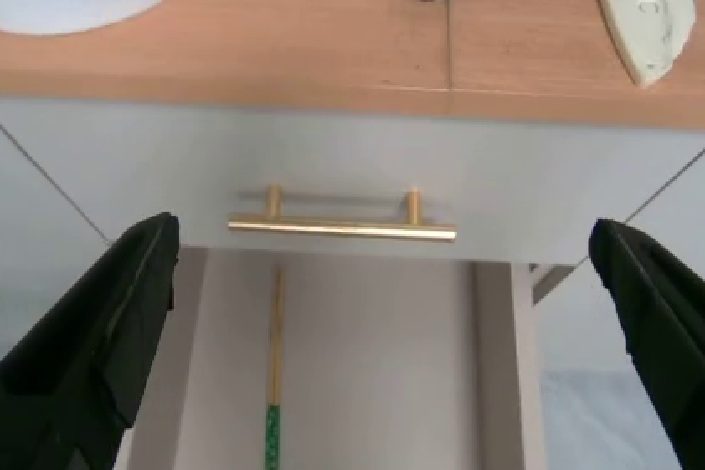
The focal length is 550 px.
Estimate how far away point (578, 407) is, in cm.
96.4
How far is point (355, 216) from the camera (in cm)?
41.1
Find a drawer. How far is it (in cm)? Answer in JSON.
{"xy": [519, 181], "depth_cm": 36.6}
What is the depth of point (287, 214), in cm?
40.9
